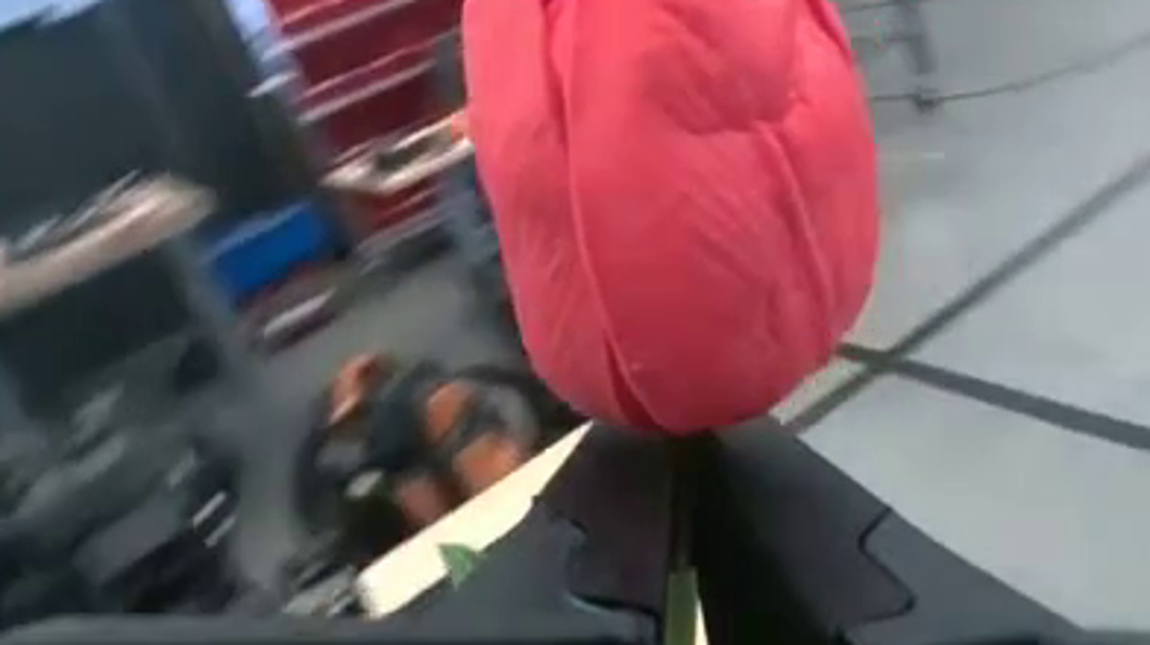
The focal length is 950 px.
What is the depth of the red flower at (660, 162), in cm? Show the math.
True size ≈ 3.5 cm
Opposite edges: (495, 205), (864, 110)
Size in pixels = √((864 − 495)² + (205 − 110)²) = 381 px
Depth = focal length × true size / size in pixels = 950 × 3.5 / 381 = 8.7 cm
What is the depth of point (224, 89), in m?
4.288
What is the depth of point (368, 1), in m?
4.319
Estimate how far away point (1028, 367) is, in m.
2.294
